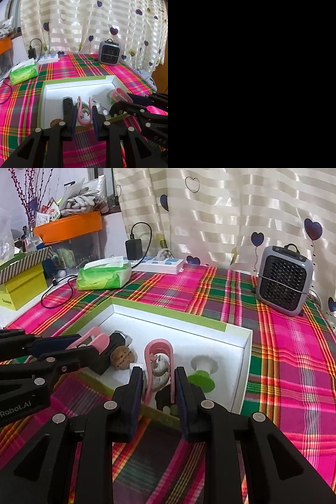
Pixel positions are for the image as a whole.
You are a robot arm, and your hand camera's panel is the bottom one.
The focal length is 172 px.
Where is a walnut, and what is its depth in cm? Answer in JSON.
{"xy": [122, 358], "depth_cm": 19.9}
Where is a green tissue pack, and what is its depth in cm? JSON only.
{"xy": [103, 274], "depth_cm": 39.3}
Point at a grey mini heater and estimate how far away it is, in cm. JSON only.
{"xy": [283, 279], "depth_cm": 26.0}
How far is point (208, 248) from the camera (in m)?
0.468
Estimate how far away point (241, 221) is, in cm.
36.4
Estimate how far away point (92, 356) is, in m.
0.141
